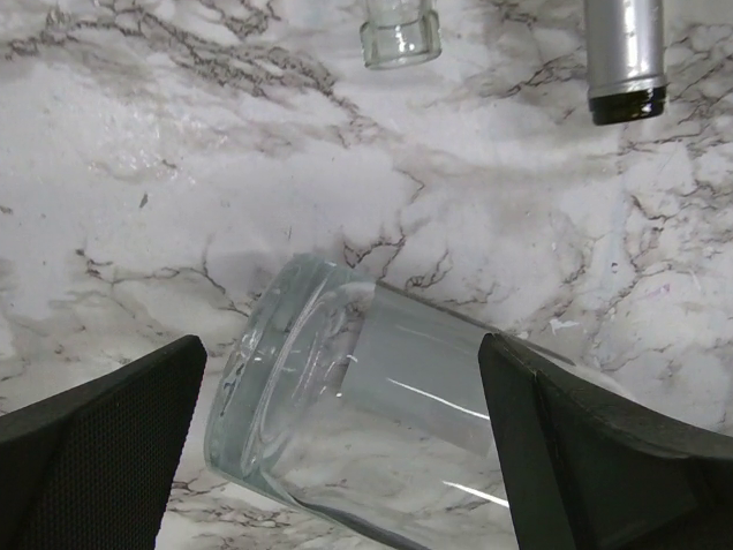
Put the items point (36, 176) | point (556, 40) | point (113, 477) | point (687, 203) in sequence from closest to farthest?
1. point (113, 477)
2. point (36, 176)
3. point (556, 40)
4. point (687, 203)

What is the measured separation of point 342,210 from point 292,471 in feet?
0.431

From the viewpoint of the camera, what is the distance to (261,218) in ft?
0.756

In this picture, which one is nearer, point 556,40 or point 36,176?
point 36,176

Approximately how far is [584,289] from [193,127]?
8.47 inches

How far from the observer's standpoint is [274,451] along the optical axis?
0.242 m

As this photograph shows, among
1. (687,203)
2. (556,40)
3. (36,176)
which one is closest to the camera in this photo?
(36,176)

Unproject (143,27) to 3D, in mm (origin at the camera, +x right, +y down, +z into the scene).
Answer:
(-92, -102, 206)

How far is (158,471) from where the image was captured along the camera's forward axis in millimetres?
116

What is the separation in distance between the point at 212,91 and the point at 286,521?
8.59 inches

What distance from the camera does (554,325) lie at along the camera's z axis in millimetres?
273

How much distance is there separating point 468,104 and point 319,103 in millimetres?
71

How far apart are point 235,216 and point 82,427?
0.505ft

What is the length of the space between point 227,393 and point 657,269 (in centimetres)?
24.2

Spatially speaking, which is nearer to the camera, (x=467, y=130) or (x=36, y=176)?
(x=36, y=176)

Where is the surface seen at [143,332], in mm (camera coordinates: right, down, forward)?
(-103, 27, 230)

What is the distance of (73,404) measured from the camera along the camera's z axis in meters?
0.090

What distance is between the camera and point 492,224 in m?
0.254

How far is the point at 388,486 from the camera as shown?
263 millimetres

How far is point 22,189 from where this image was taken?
0.208 m

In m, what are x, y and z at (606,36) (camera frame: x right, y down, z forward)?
(0.094, -0.093, 0.195)

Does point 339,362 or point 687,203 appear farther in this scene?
point 687,203

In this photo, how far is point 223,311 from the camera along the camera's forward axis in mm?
235
